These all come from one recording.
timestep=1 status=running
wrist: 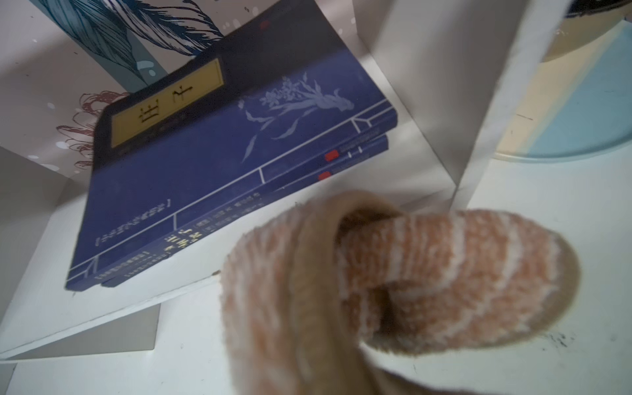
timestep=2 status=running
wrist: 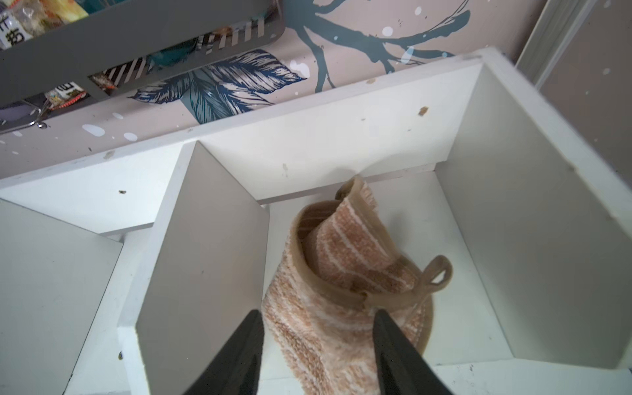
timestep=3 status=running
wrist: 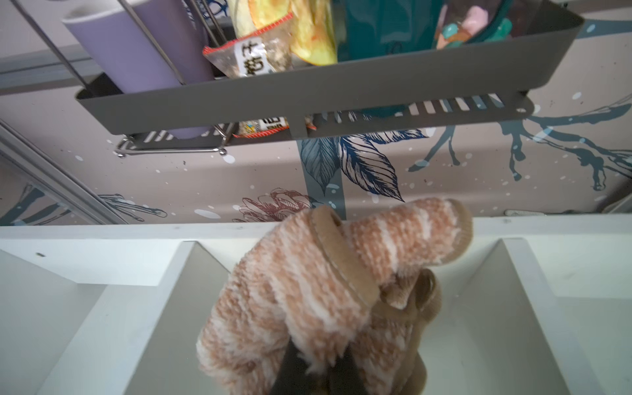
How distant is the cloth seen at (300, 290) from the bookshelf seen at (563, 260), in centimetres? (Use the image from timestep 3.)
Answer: approximately 16.3 centimetres
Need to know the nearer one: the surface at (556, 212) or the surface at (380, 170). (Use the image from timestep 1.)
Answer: the surface at (380, 170)
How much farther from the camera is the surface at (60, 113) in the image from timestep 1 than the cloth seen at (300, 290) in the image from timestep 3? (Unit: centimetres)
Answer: 34.8 centimetres
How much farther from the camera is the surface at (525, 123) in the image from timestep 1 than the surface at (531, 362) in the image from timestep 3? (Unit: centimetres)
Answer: 12.1 centimetres
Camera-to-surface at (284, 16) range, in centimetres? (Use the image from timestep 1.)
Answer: approximately 16.0 centimetres
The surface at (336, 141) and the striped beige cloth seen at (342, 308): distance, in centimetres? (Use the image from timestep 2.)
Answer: approximately 10.7 centimetres
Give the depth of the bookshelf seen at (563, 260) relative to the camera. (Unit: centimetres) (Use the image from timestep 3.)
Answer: approximately 13.1 centimetres
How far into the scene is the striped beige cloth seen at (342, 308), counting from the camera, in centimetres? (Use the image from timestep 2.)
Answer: approximately 12.6 centimetres
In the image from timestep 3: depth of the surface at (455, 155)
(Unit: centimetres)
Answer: approximately 44.3 centimetres
